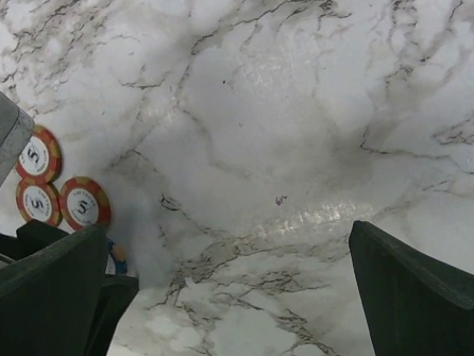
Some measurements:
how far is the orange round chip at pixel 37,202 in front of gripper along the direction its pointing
About 9.1 centimeters.

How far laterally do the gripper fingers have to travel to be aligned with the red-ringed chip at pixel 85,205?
Left by 9.7 centimeters.

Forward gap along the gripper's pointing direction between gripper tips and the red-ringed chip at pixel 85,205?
About 8.0 centimeters.

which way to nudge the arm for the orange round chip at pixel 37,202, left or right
Left.

